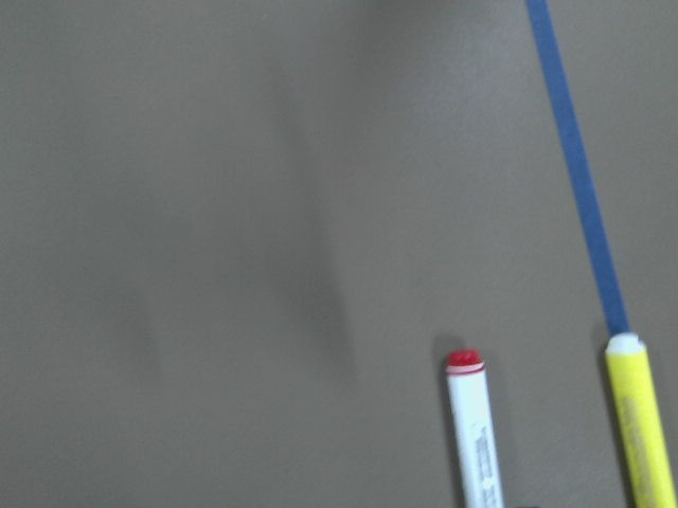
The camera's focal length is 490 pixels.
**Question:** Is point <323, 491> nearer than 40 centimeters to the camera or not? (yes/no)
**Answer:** yes

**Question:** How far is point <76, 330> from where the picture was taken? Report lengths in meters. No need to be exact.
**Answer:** 0.22 meters

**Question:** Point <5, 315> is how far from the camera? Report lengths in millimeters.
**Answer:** 222 millimeters

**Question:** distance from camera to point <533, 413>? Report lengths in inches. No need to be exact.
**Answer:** 9 inches

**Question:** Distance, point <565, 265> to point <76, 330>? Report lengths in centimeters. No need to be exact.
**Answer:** 22 centimeters

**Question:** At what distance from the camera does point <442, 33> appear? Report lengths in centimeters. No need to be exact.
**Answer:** 23 centimeters

